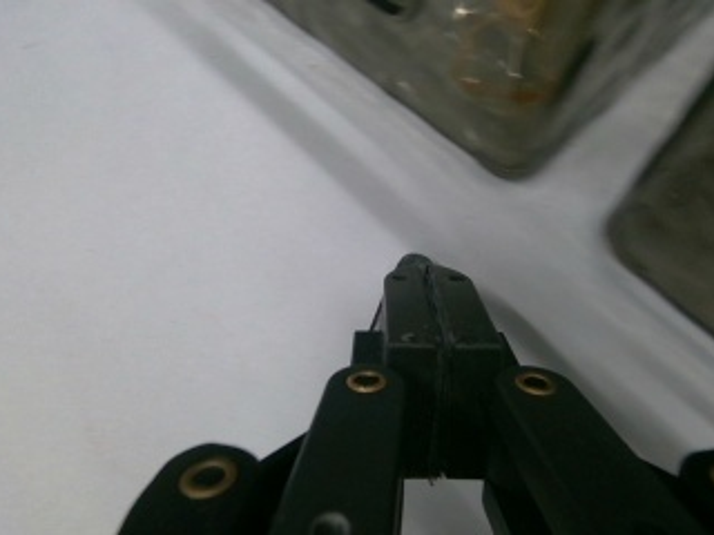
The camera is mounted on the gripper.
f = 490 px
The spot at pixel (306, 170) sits 13.3cm from the camera.
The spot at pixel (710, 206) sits 8.0cm from the camera.
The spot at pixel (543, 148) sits 11.5cm from the camera.
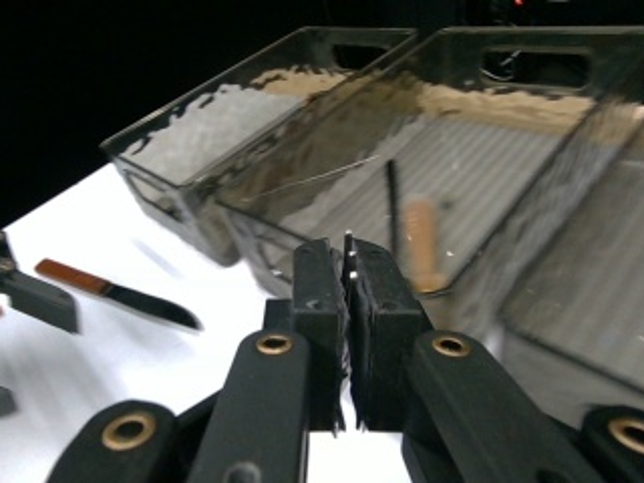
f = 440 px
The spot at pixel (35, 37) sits 65.6cm from the camera.
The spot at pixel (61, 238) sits 42.2cm from the camera.
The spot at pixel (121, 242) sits 39.0cm from the camera.
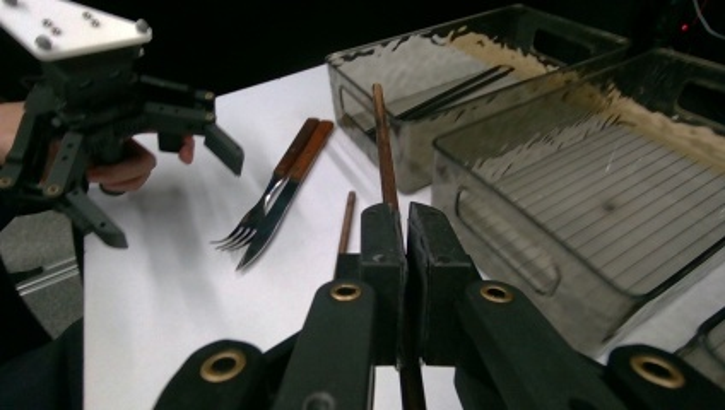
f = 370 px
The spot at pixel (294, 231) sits 31.4cm from the camera.
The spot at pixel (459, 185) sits 24.7cm from the camera.
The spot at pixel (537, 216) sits 30.2cm from the camera.
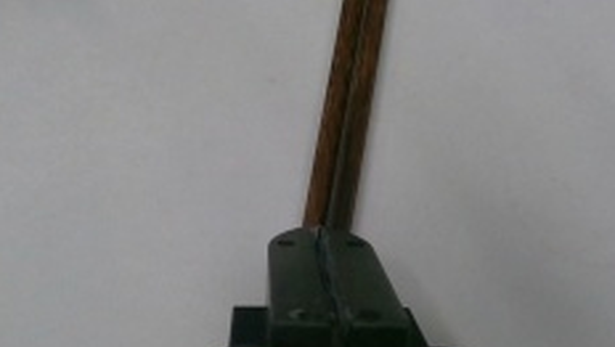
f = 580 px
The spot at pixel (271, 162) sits 14.5cm from the camera.
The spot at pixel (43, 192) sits 14.5cm from the camera.
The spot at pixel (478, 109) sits 14.9cm from the camera.
